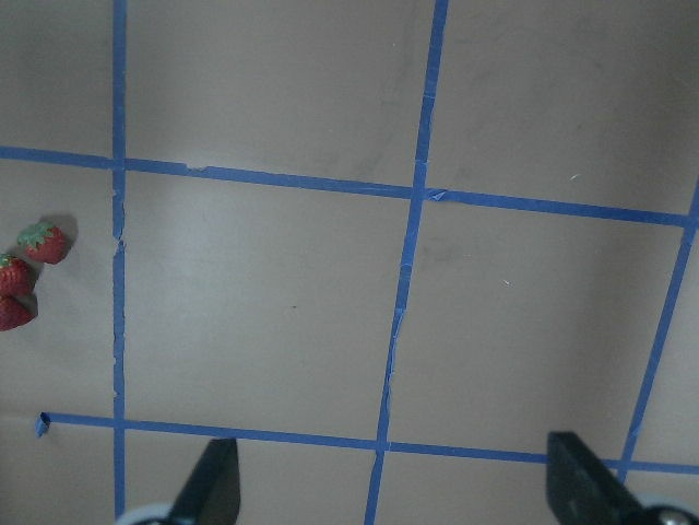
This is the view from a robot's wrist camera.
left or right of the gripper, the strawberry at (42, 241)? left
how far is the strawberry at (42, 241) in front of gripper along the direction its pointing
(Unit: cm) 23.6
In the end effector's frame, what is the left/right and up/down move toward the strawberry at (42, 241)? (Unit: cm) left 25.5 and up 5.1
